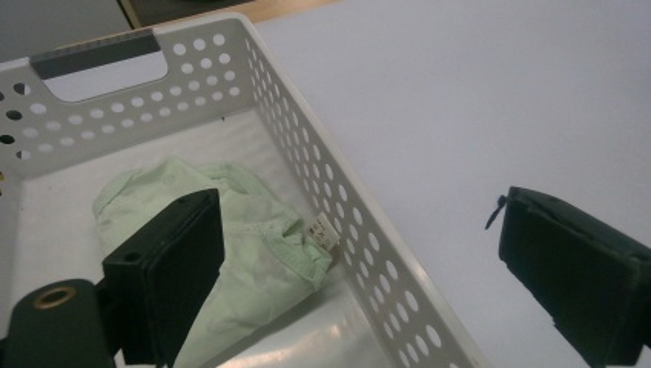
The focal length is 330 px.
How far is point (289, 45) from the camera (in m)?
0.365
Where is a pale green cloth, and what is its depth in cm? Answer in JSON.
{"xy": [277, 264], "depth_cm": 18.4}
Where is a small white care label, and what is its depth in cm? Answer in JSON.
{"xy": [321, 232], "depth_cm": 20.5}
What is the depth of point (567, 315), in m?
0.072
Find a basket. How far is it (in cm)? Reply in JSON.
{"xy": [177, 88], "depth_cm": 26.3}
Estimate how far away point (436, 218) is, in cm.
23.7
